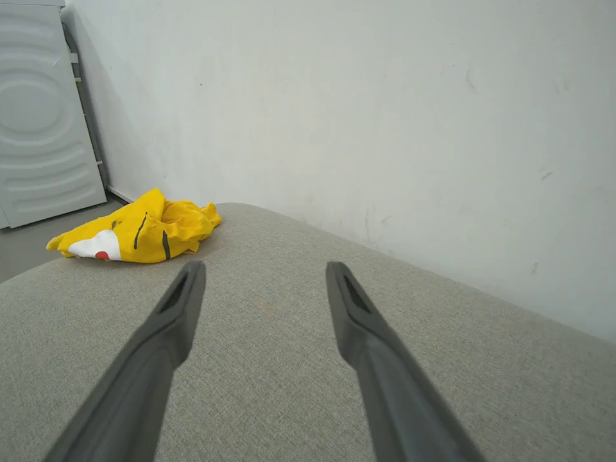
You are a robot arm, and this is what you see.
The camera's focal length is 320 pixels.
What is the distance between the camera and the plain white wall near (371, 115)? 54.7 centimeters
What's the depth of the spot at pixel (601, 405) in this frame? 26.7 centimeters
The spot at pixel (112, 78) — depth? 114.4 centimeters
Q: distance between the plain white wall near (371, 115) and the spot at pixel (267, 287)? 35.1 centimeters
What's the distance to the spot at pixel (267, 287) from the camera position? 36.5 centimeters
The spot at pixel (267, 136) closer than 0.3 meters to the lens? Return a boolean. False
